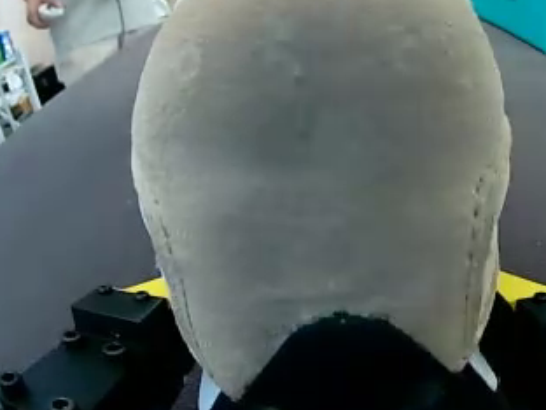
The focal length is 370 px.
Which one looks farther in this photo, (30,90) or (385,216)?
(30,90)

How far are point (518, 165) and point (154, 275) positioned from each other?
201 mm

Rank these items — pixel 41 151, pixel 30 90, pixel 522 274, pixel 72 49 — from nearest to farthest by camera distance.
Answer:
1. pixel 522 274
2. pixel 41 151
3. pixel 72 49
4. pixel 30 90

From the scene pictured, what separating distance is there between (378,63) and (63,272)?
192 millimetres

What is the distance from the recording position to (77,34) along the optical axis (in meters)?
0.838

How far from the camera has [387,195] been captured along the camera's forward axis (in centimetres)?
5.3

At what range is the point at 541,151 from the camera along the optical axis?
177mm

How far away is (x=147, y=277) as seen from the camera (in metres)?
0.166

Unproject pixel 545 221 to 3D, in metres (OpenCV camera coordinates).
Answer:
(0.125, 0.013, 0.139)

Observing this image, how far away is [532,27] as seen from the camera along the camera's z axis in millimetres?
307

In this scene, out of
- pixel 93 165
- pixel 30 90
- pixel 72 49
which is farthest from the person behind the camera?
pixel 30 90

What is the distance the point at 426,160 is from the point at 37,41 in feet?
11.326

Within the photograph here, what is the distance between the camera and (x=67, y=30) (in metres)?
0.818

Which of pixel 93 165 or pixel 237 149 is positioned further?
pixel 93 165

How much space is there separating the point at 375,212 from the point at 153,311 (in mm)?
57

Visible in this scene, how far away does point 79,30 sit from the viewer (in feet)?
2.747

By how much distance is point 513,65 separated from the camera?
28.0 cm

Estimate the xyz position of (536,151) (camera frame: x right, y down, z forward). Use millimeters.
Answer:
(156, -27, 178)

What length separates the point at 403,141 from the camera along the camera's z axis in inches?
2.00

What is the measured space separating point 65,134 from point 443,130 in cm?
37.6

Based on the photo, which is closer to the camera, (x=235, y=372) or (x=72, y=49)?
(x=235, y=372)

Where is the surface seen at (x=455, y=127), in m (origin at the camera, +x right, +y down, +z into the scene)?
(0.028, -0.011, 0.050)

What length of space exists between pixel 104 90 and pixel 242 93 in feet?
1.483
